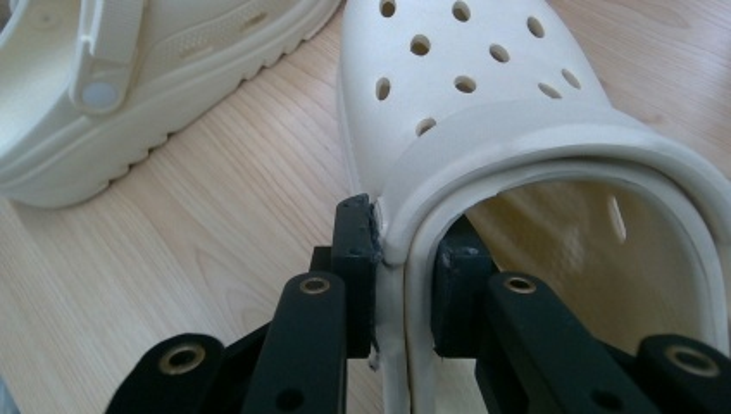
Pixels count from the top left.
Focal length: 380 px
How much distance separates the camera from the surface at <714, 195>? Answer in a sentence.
The surface at <714, 195> has a depth from the camera of 7.6 centimetres.

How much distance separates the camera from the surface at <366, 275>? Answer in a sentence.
The surface at <366, 275> has a depth from the camera of 7.5 centimetres.

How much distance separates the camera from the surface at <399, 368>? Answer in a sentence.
The surface at <399, 368> has a depth from the camera of 8.8 centimetres.

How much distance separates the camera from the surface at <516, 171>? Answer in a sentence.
The surface at <516, 171> has a depth from the camera of 7.7 centimetres.

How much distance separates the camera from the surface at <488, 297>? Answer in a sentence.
The surface at <488, 297> has a depth from the camera of 7.1 centimetres.

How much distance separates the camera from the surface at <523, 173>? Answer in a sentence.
The surface at <523, 173> has a depth from the camera of 7.6 centimetres.

